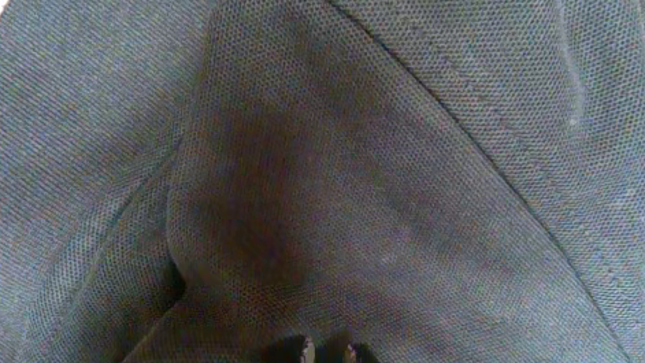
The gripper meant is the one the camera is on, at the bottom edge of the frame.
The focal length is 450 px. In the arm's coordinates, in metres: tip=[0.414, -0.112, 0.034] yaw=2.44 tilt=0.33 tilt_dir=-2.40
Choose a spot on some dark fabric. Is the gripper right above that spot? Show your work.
Dark fabric: at (410, 154)
Spot straight below the gripper: (325, 339)
Gap right in the picture: about 0.019 m
Gap up in the picture: about 0.045 m
Picture right, in the arm's axes = (cos(yaw), sin(yaw)) = (cos(2.44), sin(2.44)) = (-0.764, 0.645)
Picture up, in the arm's axes = (-sin(yaw), cos(yaw)) = (-0.645, -0.764)
Move = gap right * picture right + gap up * picture up = 0.019 * (-0.764, 0.645) + 0.045 * (-0.645, -0.764) = (-0.044, -0.022) m
New position = tip + move = (0.414, -0.112) + (-0.044, -0.022) = (0.370, -0.134) m
Distance to move = sqrt((-0.044)^2 + (-0.022)^2) = 0.049 m
Lined up (within 0.02 m)? 0.049 >= 0.02, so no
